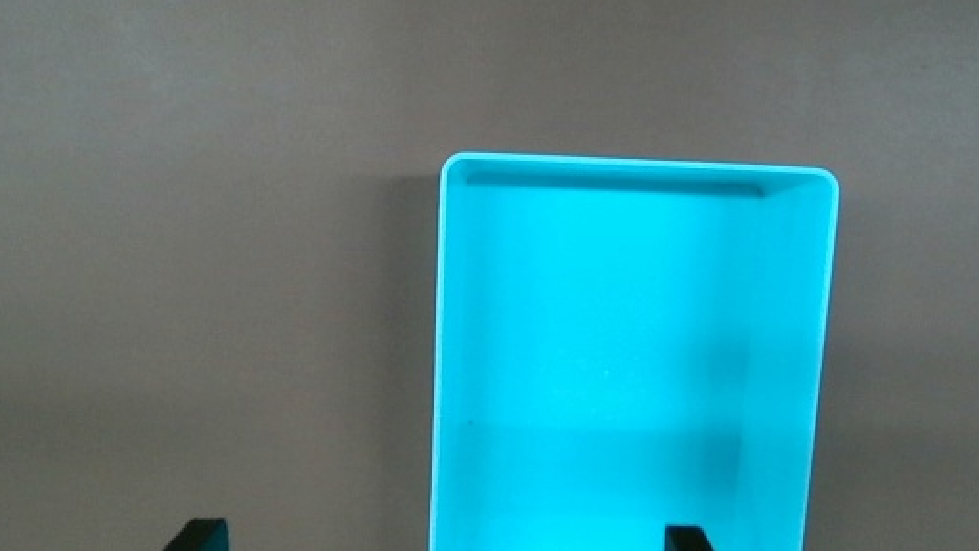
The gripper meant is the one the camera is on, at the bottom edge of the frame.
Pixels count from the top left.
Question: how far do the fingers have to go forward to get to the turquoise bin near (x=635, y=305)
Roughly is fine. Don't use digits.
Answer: three hundred ninety-three millimetres

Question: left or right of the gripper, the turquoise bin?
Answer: right

